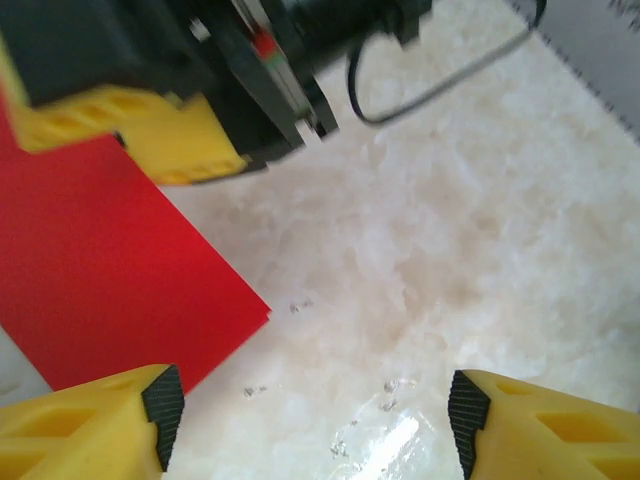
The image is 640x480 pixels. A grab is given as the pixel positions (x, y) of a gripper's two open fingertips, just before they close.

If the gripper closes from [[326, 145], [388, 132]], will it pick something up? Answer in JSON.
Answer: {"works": false, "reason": "slips"}

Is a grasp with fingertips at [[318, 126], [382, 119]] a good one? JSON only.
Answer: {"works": true}

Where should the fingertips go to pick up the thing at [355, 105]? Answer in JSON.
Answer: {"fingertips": [[379, 107], [397, 134]]}

